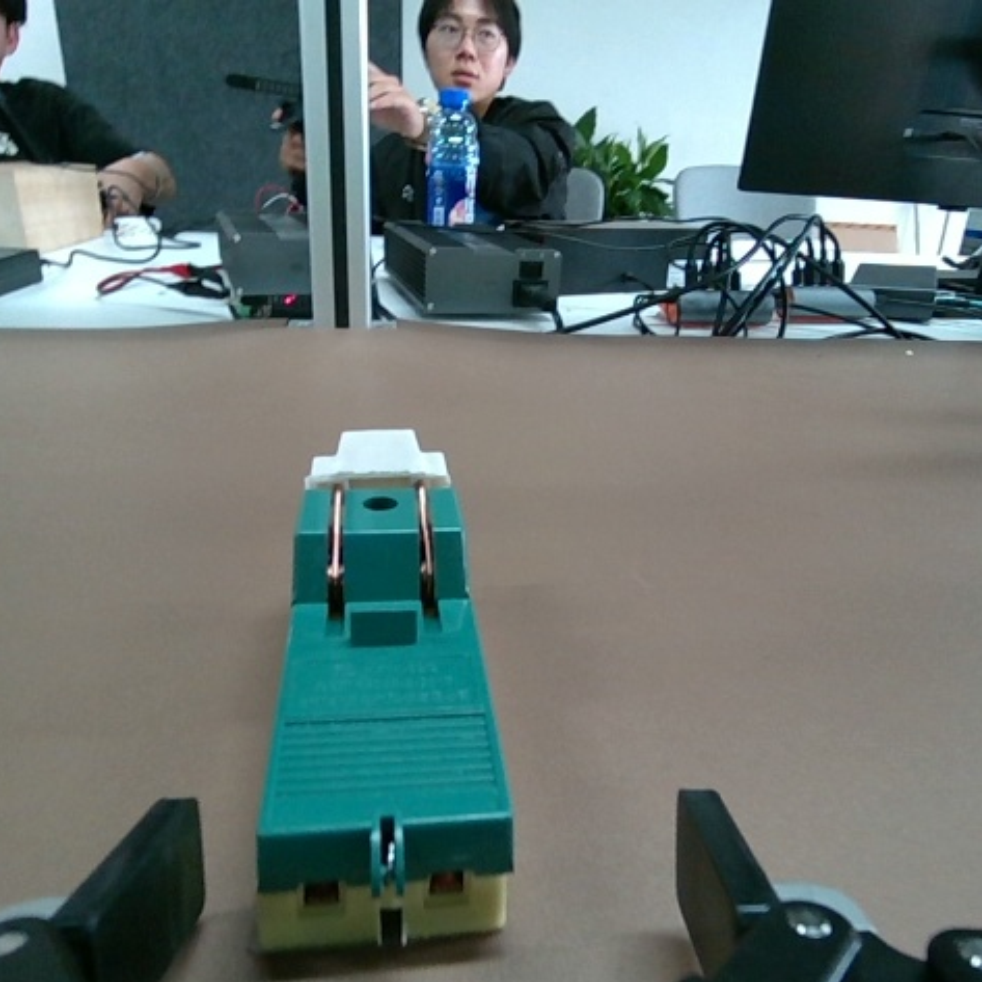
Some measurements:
<question>With the gripper opened to 20 mm, will the switch fit between the fingers? Write 1 for yes and 0 for no.</question>
<answer>0</answer>
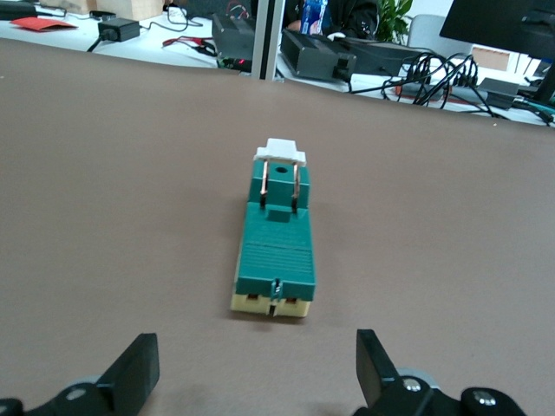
<question>With the gripper opened to 90 mm, will the load switch fit between the fingers? Write 1 for yes and 0 for no.</question>
<answer>1</answer>
